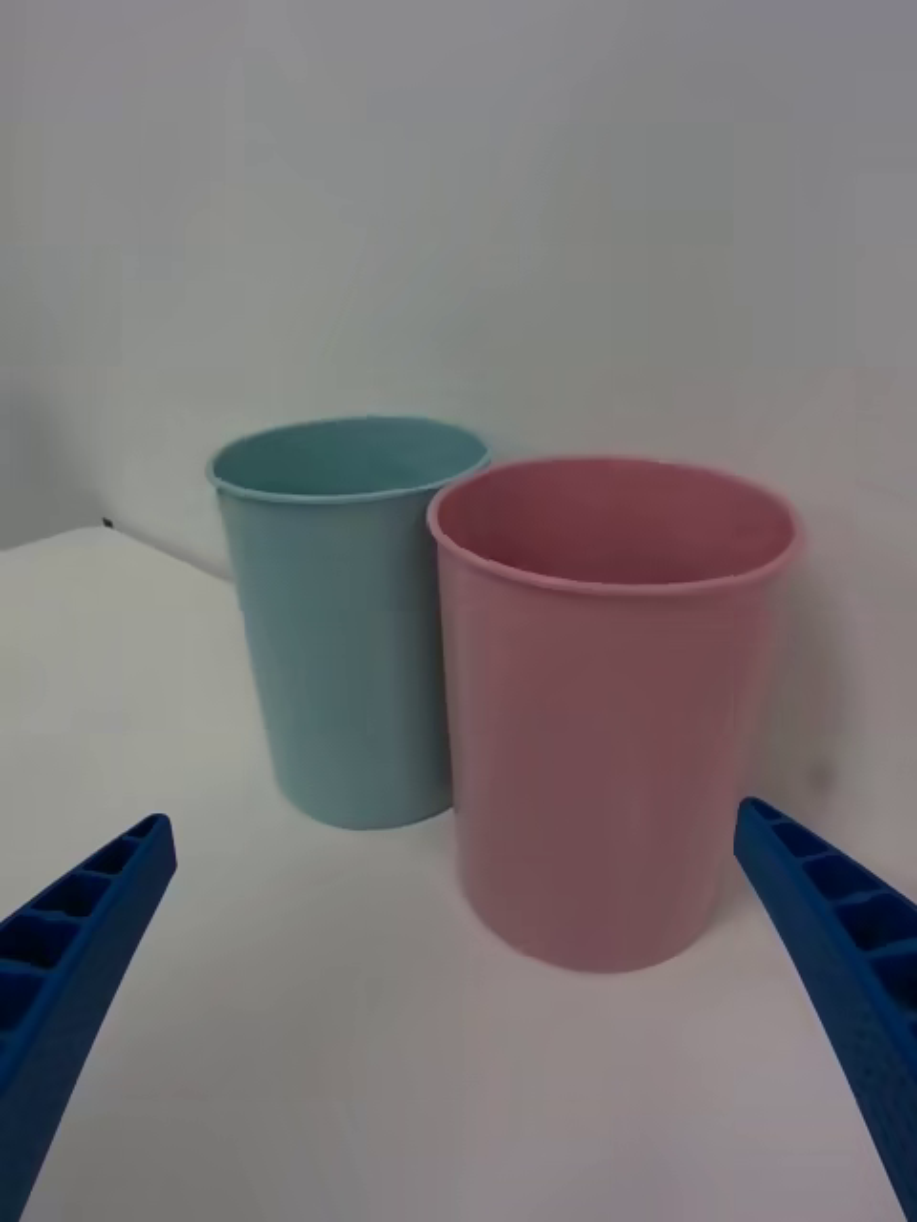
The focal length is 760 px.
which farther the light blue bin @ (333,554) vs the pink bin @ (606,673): light blue bin
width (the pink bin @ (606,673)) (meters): 0.141
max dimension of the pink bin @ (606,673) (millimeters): 263
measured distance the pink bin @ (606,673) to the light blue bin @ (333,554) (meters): 0.157
